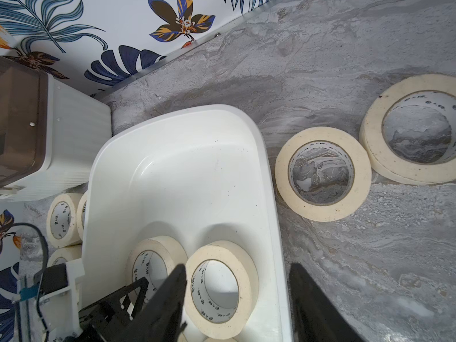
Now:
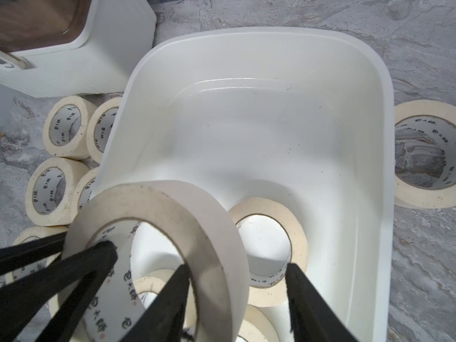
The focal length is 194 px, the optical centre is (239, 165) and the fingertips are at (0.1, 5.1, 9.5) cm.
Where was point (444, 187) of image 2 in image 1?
[340, 199]
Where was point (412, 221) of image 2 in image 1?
[334, 230]
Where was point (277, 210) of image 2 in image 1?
[221, 253]
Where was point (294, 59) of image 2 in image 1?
[204, 125]
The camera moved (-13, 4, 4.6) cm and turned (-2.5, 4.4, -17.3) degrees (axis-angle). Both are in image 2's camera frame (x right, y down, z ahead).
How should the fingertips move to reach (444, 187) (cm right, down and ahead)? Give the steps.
Match in image 1: (340, 199)
Lens distortion: small
With the camera's turn undone = (340, 199) rotated by (2.5, -4.4, 17.3) degrees = (309, 215)
Disparity in x = 309 − 444 = -135 px
Pixels from centre = 309 − 239 = 70 px
Depth = (focal length × move right − pixels from centre × move ahead) / disparity = (194 × (-13) − 70 × 4.6) / (-135) = (-2522 − 322) / (-135) = -2844 / (-135) = 21.1 cm
Right of the camera ≈ 22.3 cm
Down from the camera ≈ 2.2 cm
From the fingertips = (right, down, depth) − fingertips = (22.3, 2.2, 21.1) − (0.1, 5.1, 9.5) = (22.2, -2.9, 11.6) cm
Between the fingers? no
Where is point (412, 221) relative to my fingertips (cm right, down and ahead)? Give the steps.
Match in image 1: (334, 230)
Lens distortion: small
With the camera's turn undone = (334, 230) rotated by (2.5, -4.4, 17.3) degrees = (294, 241)
Disparity in x = 294 − 412 = -118 px
Pixels from centre = 294 − 239 = 55 px
Depth = (focal length × move right − pixels from centre × move ahead) / disparity = (194 × (-13) − 55 × 4.6) / (-118) = (-2522 − 253) / (-118) = -2775 / (-118) = 23.5 cm
Right of the camera ≈ 21.0 cm
Down from the camera ≈ 6.4 cm
From the fingertips = (right, down, depth) − fingertips = (21.0, 6.4, 23.5) − (0.1, 5.1, 9.5) = (20.9, 1.3, 14.0) cm
Between the fingers? no
